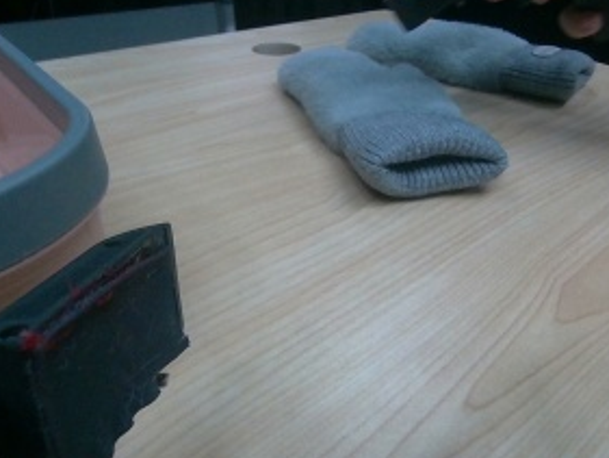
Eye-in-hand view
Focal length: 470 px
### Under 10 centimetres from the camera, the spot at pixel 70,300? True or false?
True.

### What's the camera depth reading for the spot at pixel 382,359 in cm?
16.8 centimetres.

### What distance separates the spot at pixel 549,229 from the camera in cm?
22.7 centimetres.

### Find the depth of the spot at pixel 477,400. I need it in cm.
15.2 centimetres.

